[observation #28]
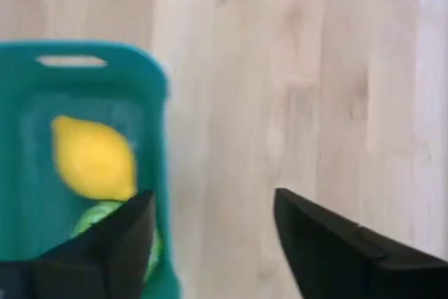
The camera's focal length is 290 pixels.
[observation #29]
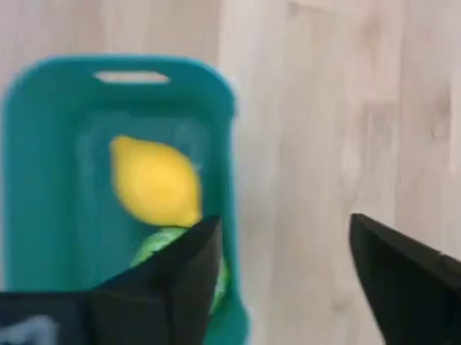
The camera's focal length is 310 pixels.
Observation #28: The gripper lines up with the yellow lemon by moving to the left.
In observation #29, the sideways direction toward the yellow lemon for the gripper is left.
